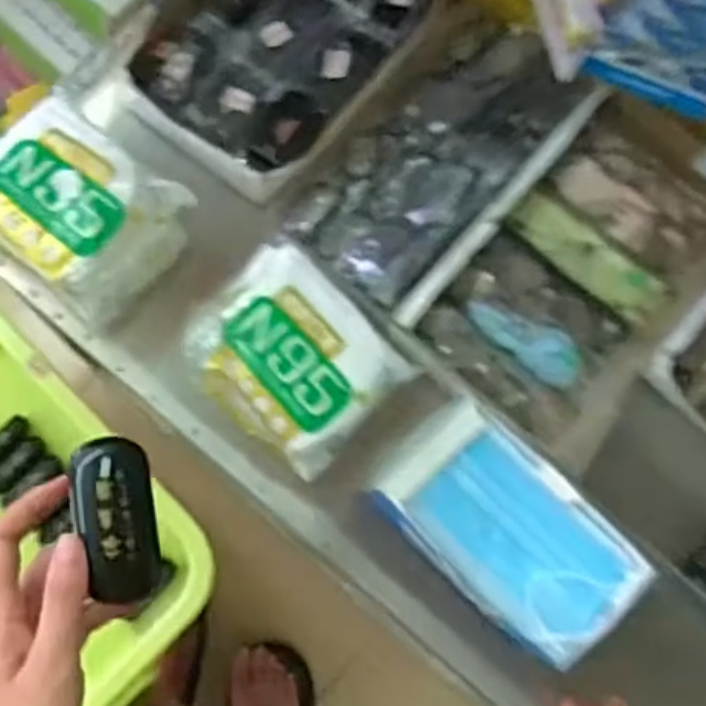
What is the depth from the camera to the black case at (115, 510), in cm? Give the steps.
Edge pixels: (102, 437), (125, 604)
Real size across the view ~ 8.9 cm
Size in the image = sqrt((125 - 102)**2 + (604 - 437)**2) = 169 px
Focal length ~ 910 px
Distance = focal length * real size / size in the image = 910 * 8.9 / 169 = 47.9 cm
